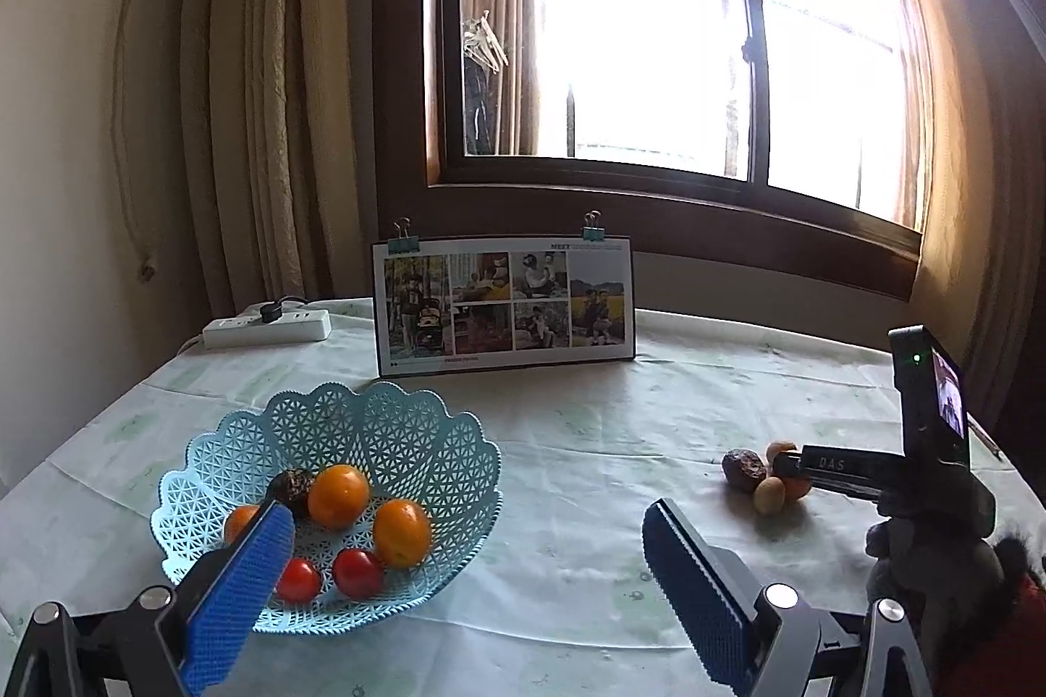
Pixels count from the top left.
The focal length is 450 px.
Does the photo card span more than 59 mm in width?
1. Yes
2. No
1.
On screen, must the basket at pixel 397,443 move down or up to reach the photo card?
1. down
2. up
2.
